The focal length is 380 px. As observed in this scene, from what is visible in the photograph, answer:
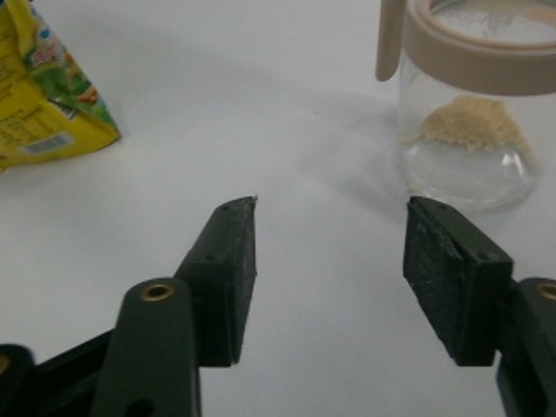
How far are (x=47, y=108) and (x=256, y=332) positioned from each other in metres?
0.191

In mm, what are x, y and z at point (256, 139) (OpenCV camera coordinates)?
(-14, -46, 253)

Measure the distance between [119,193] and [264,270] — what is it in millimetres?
117

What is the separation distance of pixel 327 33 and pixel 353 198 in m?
0.181

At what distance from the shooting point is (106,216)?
23.8 cm

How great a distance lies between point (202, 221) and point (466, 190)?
0.144 m

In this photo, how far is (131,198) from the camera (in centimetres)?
24.3

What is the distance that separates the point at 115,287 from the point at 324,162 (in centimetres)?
13.5

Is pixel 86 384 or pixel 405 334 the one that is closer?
pixel 86 384

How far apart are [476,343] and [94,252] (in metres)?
0.208

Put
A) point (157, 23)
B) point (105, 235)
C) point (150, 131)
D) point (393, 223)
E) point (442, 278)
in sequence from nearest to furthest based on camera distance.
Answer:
1. point (442, 278)
2. point (393, 223)
3. point (105, 235)
4. point (150, 131)
5. point (157, 23)

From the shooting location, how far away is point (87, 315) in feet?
0.650

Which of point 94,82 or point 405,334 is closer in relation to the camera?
point 405,334

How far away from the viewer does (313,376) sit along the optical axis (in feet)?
0.515

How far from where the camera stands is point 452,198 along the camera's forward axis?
0.192 meters

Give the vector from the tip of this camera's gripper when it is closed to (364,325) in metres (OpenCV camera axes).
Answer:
(0.022, 0.045, 0.053)

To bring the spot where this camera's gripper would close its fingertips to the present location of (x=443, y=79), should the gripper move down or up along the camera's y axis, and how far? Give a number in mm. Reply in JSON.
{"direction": "up", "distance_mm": 56}

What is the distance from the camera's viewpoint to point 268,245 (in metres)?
0.201

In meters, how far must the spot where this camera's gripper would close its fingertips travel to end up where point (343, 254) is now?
0.080

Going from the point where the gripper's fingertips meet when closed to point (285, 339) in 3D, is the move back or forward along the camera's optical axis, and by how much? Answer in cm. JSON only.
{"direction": "forward", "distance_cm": 5.7}

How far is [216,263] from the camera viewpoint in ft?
0.241

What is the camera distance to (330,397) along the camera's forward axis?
15.1 cm

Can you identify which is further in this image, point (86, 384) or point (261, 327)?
point (261, 327)

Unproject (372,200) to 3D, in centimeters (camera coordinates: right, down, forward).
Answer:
(5.2, -0.4, 20.4)

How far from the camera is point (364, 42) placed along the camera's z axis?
0.979 feet

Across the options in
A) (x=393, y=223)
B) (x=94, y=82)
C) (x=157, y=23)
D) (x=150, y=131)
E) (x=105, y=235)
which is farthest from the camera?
(x=157, y=23)

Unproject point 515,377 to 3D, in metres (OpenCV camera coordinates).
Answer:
(0.041, 0.030, 0.063)
